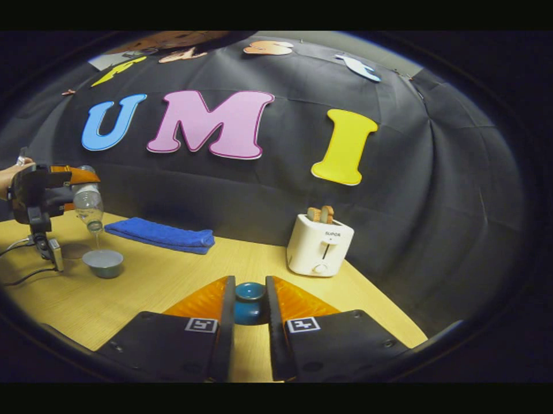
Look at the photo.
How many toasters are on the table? There is one toaster.
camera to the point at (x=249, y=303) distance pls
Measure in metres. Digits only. 0.112
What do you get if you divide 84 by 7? 12
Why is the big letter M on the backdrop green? The letter M is actually pink, not green.
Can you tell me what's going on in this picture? A gripper with orange fingers is at a small teal object on a wooden table, while another gripper on the left holds a clear bottle over a small bowl, with a towel, a toaster and big colourful letters behind.
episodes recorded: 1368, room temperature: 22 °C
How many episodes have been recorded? 1368 episodes
